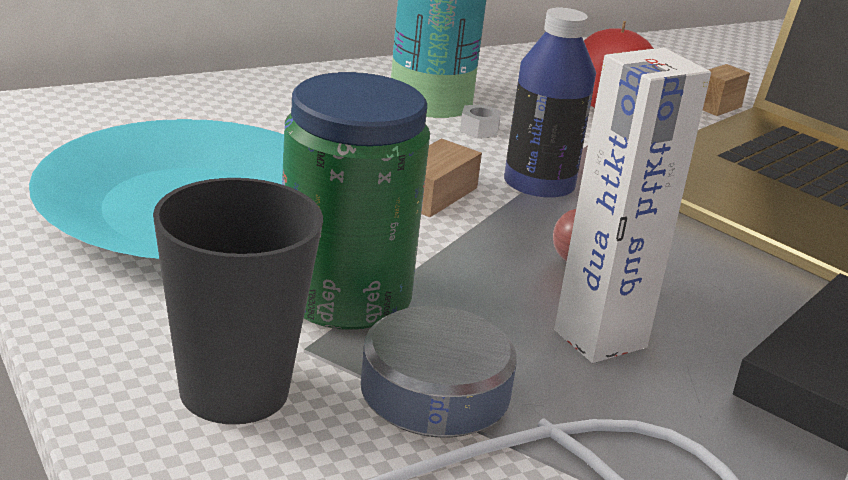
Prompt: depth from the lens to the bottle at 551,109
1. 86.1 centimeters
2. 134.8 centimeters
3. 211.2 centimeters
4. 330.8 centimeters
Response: 1

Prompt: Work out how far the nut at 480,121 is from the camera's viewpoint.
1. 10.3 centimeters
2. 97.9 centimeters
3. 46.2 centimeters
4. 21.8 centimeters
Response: 2

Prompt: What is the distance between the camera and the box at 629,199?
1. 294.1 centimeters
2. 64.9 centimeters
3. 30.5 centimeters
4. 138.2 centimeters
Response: 2

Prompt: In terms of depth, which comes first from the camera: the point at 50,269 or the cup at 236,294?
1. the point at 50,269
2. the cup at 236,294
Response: 2

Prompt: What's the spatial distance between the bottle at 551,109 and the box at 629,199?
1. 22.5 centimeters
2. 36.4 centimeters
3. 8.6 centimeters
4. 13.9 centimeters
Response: 1

